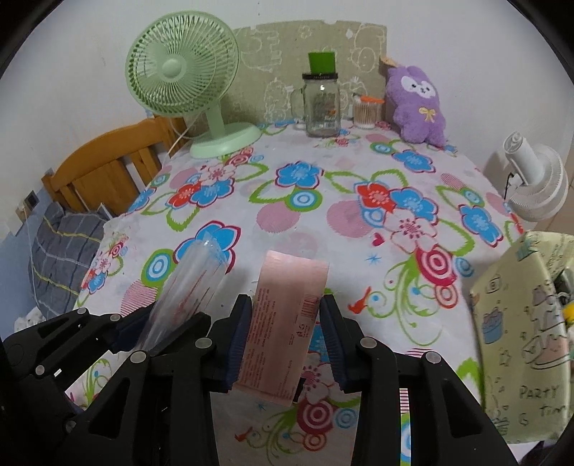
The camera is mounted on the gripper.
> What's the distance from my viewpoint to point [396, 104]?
It's about 38.3cm away.
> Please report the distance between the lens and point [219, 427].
Point [219, 427] sits about 12.4cm away.
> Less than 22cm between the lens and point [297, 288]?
yes
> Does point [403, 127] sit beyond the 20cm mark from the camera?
yes
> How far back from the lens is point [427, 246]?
Somewhere near 21.3cm.
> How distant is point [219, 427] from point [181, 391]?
Straight line: 12.3cm.
